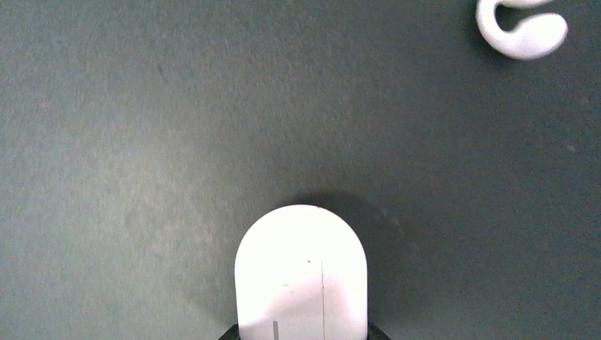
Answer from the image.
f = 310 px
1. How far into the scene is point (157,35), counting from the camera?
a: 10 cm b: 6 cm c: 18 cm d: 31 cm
a
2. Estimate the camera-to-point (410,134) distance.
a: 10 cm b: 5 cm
a
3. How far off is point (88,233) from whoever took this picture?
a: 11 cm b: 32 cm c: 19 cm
a
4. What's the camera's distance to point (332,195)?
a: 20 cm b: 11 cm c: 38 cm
b
